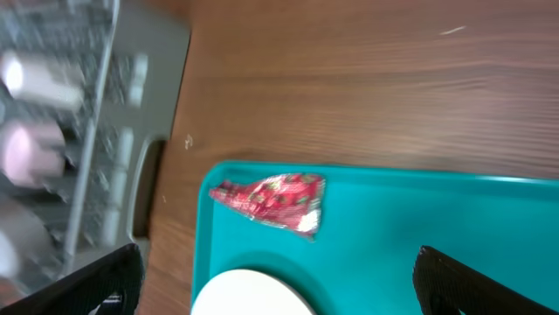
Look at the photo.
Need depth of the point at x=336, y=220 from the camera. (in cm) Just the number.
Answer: 28.1
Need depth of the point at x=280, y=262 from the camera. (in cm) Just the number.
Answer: 30.7
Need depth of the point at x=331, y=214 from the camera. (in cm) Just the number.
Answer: 28.4
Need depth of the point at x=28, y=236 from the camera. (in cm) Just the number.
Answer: 42.7
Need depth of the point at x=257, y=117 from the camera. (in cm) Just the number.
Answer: 33.9
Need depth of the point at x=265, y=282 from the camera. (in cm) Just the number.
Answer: 29.3
